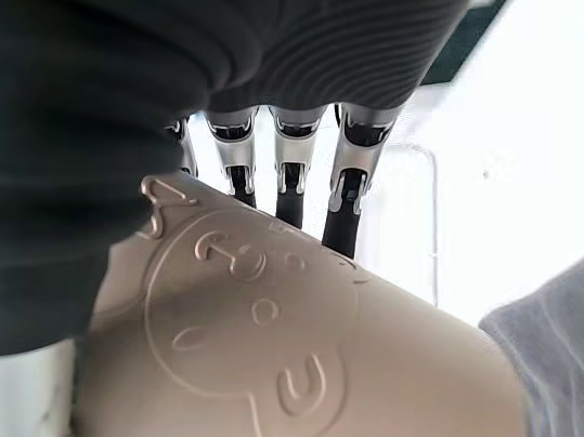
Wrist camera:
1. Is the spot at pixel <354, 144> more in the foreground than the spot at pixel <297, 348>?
no
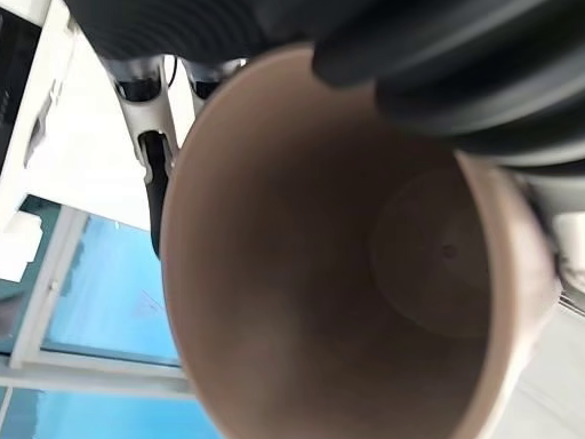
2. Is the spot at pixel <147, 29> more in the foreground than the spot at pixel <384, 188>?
yes
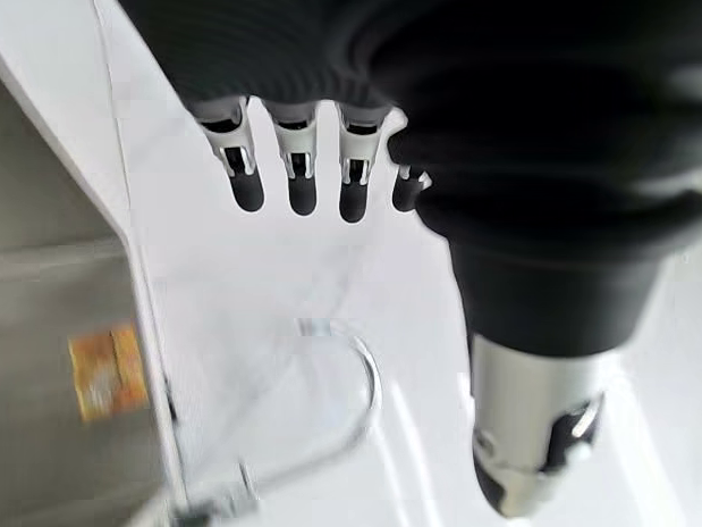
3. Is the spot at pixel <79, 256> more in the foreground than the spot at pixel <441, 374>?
yes
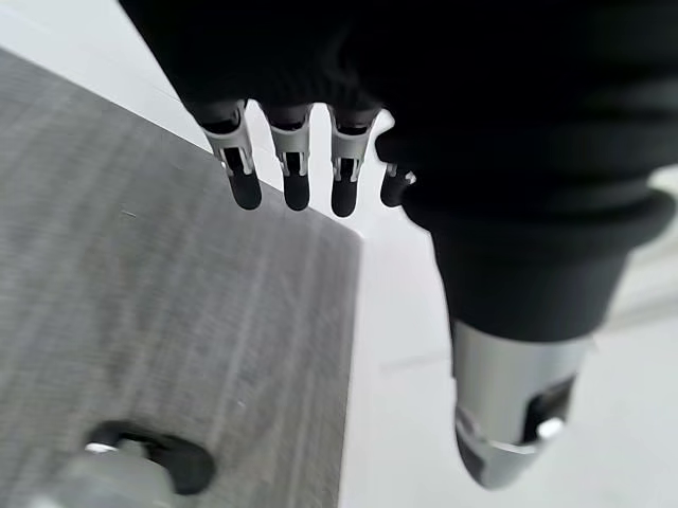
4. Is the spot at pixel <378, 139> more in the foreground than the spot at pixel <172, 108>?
yes
